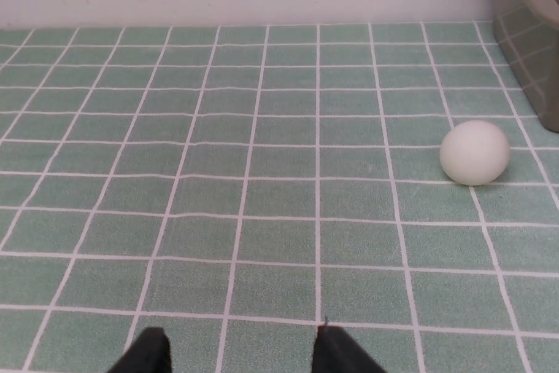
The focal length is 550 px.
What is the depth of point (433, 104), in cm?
43.2
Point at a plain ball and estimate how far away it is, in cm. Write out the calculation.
Location: (476, 146)
Edge pixels: (475, 120), (475, 185)
Size in the image = 185 - 120 = 65 px
True size ≈ 4.0 cm
Distance from the camera = focal length × true size / size in the image = 550 × 4.0 / 65 = 33.8 cm
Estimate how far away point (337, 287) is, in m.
0.306
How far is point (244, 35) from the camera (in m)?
0.534
